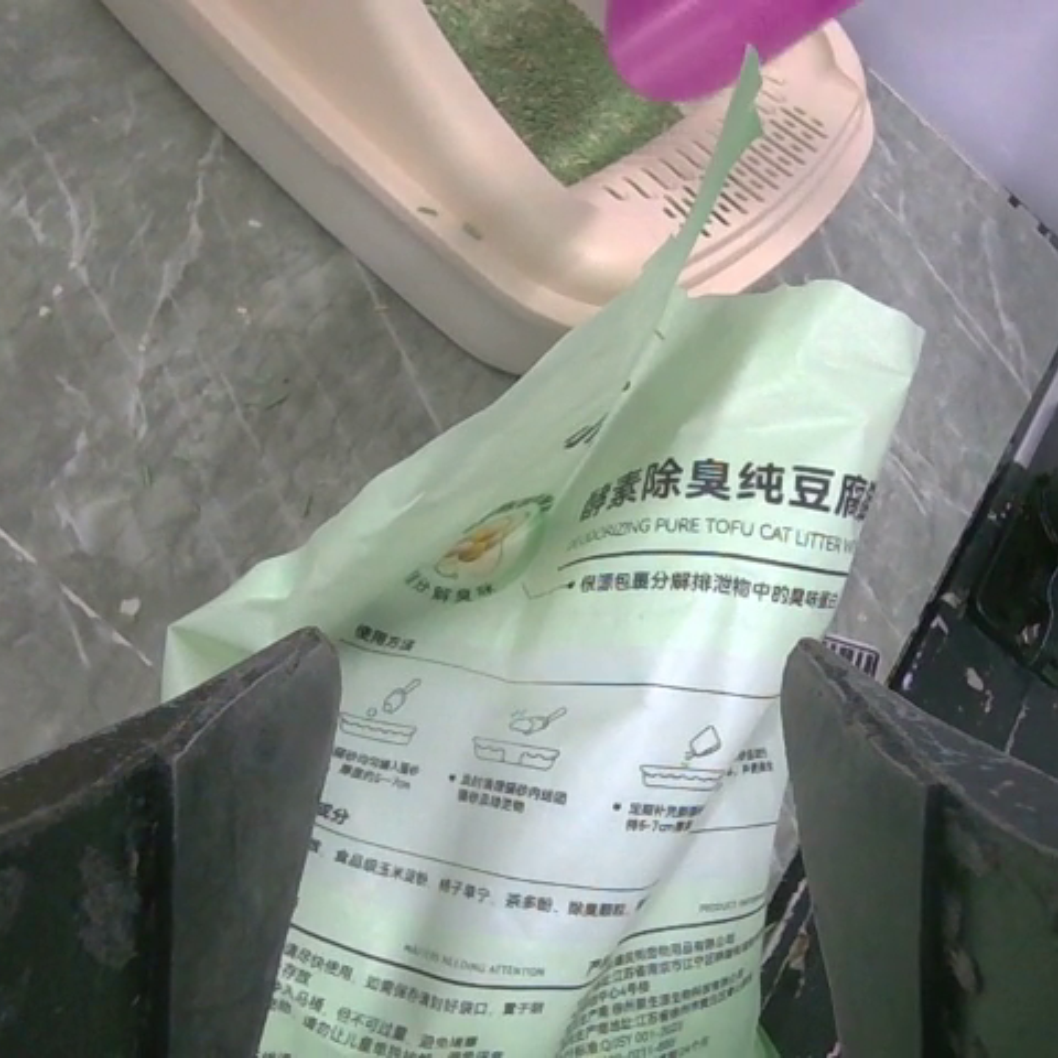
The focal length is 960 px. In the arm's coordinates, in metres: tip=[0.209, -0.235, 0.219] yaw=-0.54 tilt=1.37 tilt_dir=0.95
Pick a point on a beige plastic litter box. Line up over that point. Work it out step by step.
Beige plastic litter box: at (329, 82)
Going straight down, the gripper lands at: (393, 788)
Error right in the image: about -0.051 m
Error up in the image: about 0.240 m
Image right, in the arm's axes = (cos(yaw), sin(yaw)) = (cos(-0.54), sin(-0.54)) = (0.858, -0.514)
Image up, in the arm's axes = (-sin(yaw), cos(yaw)) = (0.514, 0.858)
Move = error right * image right + error up * image up = -0.051 * (0.858, -0.514) + 0.240 * (0.514, 0.858) = (0.080, 0.232) m
Goal = tip + move = (0.209, -0.235) + (0.080, 0.232) = (0.289, -0.003) m
Distance to move = sqrt(0.080^2 + 0.232^2) = 0.245 m
Already lined up (within 0.02 m)? 0.245 >= 0.02, so no
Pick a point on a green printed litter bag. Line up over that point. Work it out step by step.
Green printed litter bag: at (569, 583)
Going straight down, the gripper lands at: (393, 788)
Error right in the image: about 0.036 m
Error up in the image: about 0.052 m
Image right, in the arm's axes = (cos(yaw), sin(yaw)) = (cos(-0.54), sin(-0.54)) = (0.858, -0.514)
Image up, in the arm's axes = (-sin(yaw), cos(yaw)) = (0.514, 0.858)
Move = error right * image right + error up * image up = 0.036 * (0.858, -0.514) + 0.052 * (0.514, 0.858) = (0.058, 0.026) m
Goal = tip + move = (0.209, -0.235) + (0.058, 0.026) = (0.267, -0.209) m
Distance to move = sqrt(0.058^2 + 0.026^2) = 0.064 m
Already lined up (within 0.02 m)? 0.064 >= 0.02, so no
